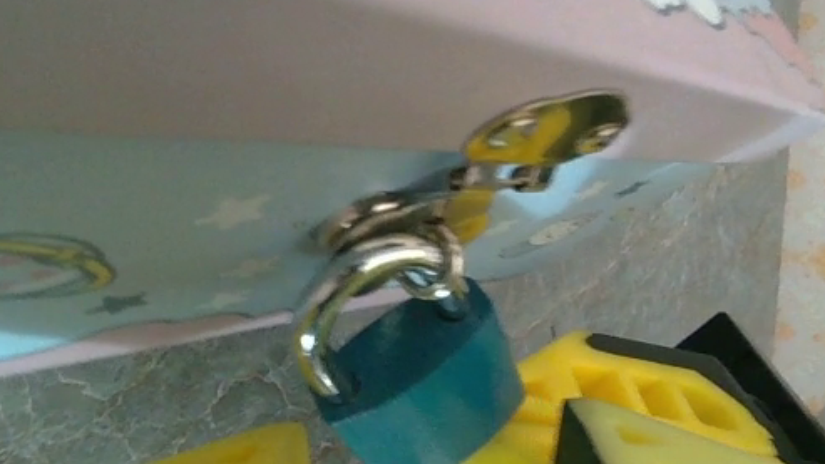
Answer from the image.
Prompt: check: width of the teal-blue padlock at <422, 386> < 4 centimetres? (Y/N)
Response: Y

